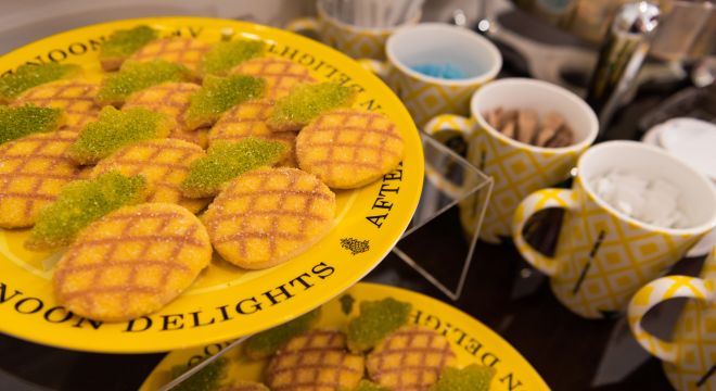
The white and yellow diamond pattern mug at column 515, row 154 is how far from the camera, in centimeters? 44.7 cm
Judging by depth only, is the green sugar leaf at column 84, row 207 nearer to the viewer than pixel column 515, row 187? yes
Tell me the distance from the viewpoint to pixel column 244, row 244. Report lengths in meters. 0.328 m
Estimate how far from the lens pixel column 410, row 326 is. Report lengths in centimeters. 42.7 cm
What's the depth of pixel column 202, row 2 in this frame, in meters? 0.485 m
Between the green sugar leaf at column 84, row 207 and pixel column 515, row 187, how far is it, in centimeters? 25.1 cm
